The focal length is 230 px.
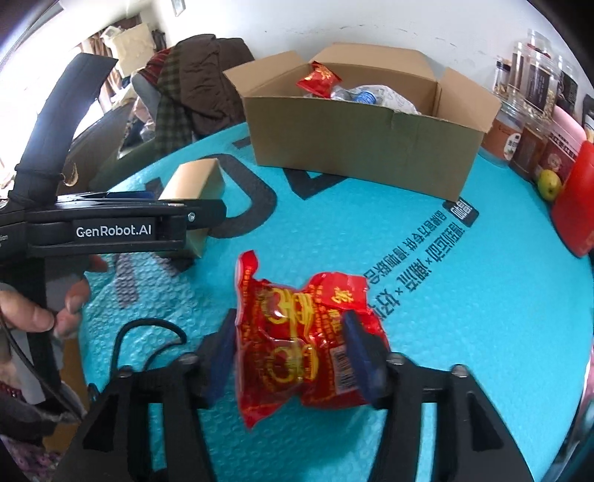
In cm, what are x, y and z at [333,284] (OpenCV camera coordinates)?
(2.3, 1.8, 12.7)

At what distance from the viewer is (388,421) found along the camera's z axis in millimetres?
50

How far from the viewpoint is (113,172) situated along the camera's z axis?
67.5 cm

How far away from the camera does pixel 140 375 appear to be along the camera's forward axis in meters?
0.06

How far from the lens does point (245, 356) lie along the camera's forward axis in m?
0.10

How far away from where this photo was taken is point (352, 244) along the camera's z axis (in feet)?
0.57

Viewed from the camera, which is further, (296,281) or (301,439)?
(296,281)

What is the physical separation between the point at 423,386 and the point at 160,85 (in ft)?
2.84

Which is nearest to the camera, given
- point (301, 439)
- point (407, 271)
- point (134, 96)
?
point (301, 439)

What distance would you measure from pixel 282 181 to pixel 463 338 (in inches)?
8.42

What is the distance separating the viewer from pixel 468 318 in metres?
0.13

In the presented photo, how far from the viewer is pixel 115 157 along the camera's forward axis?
0.88 metres

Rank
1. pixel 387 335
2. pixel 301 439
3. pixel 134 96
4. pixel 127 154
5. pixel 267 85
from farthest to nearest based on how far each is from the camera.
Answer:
pixel 134 96 > pixel 127 154 > pixel 267 85 > pixel 387 335 > pixel 301 439

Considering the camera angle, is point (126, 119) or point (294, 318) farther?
point (126, 119)

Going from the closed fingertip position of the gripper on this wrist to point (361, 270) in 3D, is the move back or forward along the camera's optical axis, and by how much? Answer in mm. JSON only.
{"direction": "forward", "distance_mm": 30}

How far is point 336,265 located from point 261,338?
0.275 ft

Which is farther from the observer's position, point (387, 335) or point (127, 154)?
point (127, 154)

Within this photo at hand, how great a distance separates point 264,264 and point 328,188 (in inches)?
3.96

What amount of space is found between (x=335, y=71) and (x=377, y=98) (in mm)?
121

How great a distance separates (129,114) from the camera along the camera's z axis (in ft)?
2.58

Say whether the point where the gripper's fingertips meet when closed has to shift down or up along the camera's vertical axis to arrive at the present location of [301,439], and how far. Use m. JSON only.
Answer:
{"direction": "down", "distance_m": 0.070}

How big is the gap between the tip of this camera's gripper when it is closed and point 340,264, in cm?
5.6

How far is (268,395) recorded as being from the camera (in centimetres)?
9.5

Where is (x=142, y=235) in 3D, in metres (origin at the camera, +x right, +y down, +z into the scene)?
(-0.066, -0.008, 0.084)

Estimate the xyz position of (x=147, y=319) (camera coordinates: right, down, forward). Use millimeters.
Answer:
(-115, 53, 150)

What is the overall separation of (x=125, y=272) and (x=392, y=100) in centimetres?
38.7

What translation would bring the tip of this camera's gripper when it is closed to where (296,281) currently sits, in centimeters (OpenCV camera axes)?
(0.1, -1.6, 3.0)
